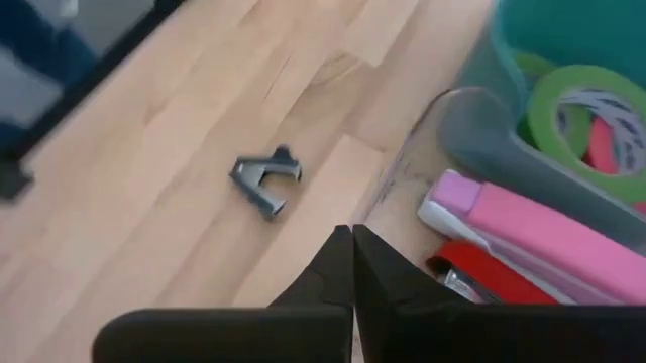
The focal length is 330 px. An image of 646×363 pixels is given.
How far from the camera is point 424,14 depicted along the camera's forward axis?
1.151 feet

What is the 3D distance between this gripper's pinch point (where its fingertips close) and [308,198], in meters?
0.164

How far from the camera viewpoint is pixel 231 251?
252 millimetres

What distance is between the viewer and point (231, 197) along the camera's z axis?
0.265 metres

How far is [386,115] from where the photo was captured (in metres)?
0.305

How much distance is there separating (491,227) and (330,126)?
154mm

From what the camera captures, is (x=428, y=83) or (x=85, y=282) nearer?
(x=85, y=282)

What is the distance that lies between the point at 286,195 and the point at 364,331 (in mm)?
193

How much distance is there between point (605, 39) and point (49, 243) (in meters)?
0.474

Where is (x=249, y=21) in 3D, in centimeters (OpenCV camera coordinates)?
(-7.0, -16.2, 32.4)

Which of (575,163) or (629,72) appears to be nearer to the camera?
(575,163)

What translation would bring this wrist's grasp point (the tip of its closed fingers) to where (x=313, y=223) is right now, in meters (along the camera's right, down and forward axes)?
(-0.016, 0.014, 0.157)

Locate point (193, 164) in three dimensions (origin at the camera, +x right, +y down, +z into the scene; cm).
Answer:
(-10.6, -1.6, 27.1)

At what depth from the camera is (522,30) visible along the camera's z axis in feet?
0.961

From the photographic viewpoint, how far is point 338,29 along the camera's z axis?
1.089 ft

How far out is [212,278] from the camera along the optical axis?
0.244 meters

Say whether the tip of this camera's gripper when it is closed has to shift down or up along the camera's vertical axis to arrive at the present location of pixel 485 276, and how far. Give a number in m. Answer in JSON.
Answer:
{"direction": "down", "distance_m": 0.046}

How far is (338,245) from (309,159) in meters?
0.200

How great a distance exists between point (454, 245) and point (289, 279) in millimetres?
126

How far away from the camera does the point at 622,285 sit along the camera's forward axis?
20.1 cm

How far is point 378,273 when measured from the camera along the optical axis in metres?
0.072

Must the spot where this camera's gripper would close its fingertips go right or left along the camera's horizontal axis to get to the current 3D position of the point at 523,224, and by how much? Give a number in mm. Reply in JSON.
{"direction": "right", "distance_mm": 125}

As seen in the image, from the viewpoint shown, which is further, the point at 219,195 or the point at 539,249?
the point at 219,195

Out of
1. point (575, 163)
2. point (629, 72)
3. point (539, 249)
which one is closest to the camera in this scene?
point (539, 249)

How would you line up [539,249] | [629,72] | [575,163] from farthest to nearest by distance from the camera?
1. [629,72]
2. [575,163]
3. [539,249]

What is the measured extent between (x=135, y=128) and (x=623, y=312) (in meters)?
0.312

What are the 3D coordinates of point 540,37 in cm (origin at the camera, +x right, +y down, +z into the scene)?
(20.0, -13.2, 29.2)
